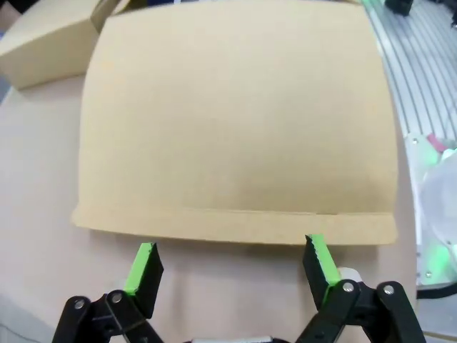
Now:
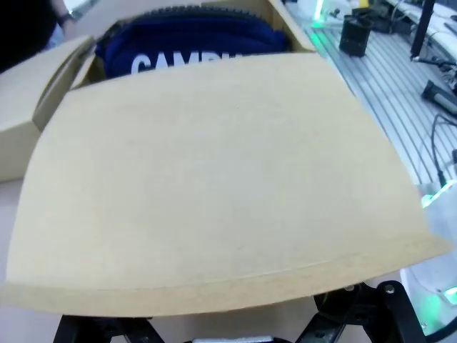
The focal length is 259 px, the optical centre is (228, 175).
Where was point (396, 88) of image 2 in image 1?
[435, 50]
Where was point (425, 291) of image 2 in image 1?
[436, 239]
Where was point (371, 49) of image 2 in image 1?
[416, 11]
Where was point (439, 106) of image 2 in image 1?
out of view
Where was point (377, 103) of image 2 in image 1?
[415, 59]
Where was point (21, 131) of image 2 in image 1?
[78, 30]
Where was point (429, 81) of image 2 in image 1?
out of view
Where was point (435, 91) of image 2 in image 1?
out of view
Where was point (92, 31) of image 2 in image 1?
out of view
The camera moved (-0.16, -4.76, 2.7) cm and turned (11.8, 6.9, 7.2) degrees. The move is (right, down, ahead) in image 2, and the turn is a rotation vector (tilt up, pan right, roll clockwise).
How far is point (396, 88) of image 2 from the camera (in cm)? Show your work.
In image 1: (435, 50)
Lens distortion: too large to triangulate
Estimated depth ≈ 53.2 cm
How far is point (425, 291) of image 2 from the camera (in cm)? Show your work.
In image 1: (436, 239)
Lens distortion: too large to triangulate
Estimated depth ≈ 26.4 cm
